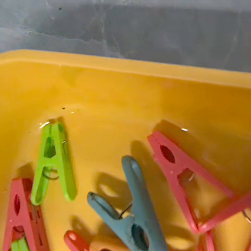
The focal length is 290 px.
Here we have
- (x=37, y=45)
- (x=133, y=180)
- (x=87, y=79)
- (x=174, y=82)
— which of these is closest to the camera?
(x=174, y=82)

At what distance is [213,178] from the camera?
16.5 cm

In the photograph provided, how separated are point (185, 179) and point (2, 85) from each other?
4.49 inches

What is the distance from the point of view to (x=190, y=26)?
0.616ft

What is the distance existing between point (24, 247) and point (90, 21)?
0.148 meters

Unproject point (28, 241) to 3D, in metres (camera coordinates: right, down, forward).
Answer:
(-0.059, 0.066, 0.187)

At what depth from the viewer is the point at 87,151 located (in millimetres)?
195

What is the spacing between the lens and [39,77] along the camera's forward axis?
6.16 inches

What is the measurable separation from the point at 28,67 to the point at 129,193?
0.300 ft

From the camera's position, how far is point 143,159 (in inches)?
7.21

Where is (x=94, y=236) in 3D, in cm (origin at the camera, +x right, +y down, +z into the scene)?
(-1.8, 6.3, 18.7)

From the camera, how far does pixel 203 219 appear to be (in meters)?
0.168

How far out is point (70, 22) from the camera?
216mm

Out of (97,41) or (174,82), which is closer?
(174,82)

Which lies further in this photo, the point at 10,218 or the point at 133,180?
the point at 10,218

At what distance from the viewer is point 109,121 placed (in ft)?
0.630

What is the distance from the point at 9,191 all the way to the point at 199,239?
12.3 centimetres

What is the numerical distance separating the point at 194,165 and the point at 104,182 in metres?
0.059

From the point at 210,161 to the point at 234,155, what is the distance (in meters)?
0.014

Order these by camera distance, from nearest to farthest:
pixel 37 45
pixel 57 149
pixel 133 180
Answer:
1. pixel 133 180
2. pixel 57 149
3. pixel 37 45

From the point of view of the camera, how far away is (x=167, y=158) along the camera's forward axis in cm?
17.4

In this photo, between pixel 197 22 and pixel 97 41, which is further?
pixel 97 41

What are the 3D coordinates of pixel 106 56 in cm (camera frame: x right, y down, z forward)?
(-1.3, -4.6, 20.3)
